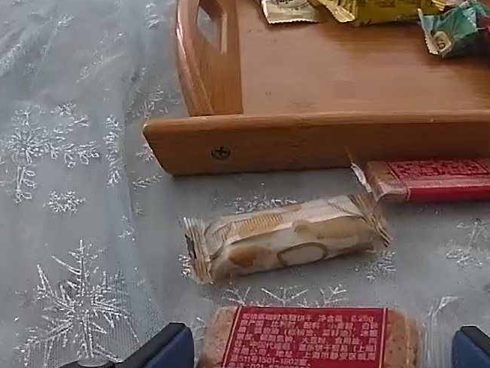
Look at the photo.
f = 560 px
The answer for where the flat red pack seen at (437, 180) is vertically in the image relative to the red cracker pack seen at (307, 361) is up.
Relative to the flat red pack seen at (437, 180), the red cracker pack seen at (307, 361) in camera depth is closer.
Since the red cracker pack seen at (307, 361) won't move, the flat red pack seen at (437, 180) must go to the left in the image to meet it.
from the camera's view, the beige nougat bar is, relative to the flat red pack seen at (437, 180), on the left.
Vertical direction of the beige nougat bar from the red cracker pack seen at (307, 361) in the frame: up
